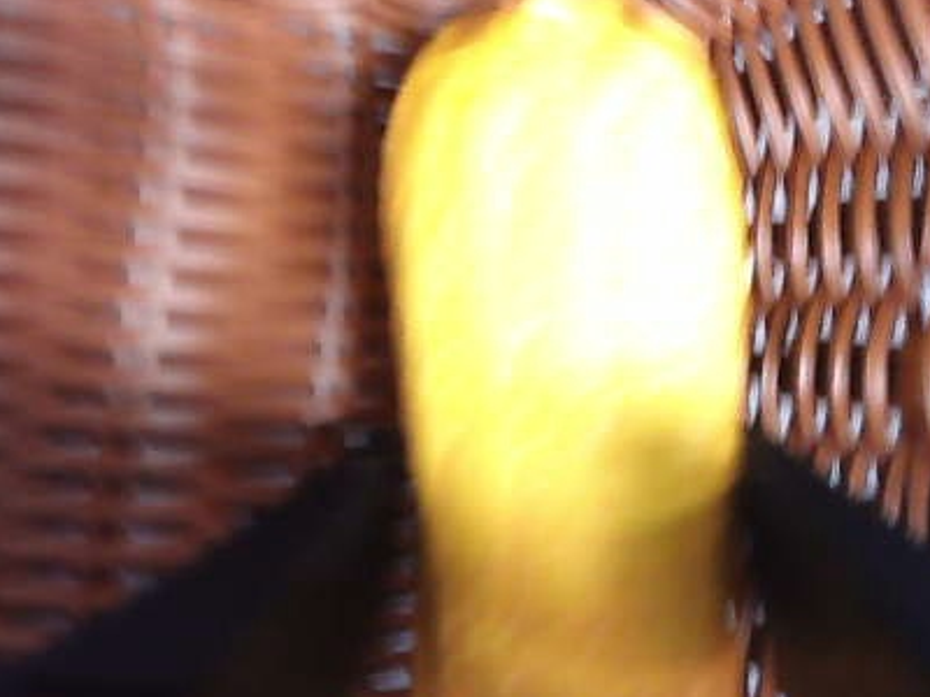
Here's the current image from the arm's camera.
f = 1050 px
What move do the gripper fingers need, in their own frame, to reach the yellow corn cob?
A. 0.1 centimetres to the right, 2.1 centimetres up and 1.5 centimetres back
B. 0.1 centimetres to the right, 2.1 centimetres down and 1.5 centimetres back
A
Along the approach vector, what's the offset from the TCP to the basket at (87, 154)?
1.8 centimetres
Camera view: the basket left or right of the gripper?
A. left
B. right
A
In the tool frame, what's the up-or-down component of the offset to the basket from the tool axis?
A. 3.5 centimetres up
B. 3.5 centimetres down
A
